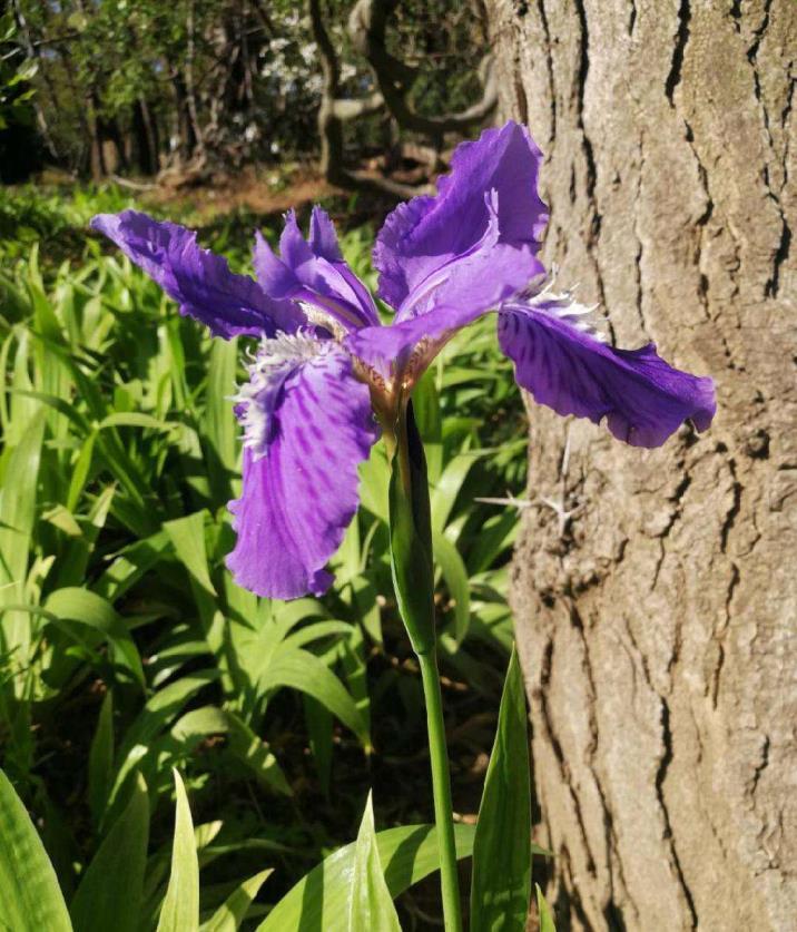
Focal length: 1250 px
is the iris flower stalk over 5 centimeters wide yes
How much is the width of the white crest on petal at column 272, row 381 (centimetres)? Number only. 0.7
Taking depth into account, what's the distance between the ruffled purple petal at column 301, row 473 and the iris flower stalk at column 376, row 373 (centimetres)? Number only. 3.4
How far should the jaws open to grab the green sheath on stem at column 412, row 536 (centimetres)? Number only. 0.7
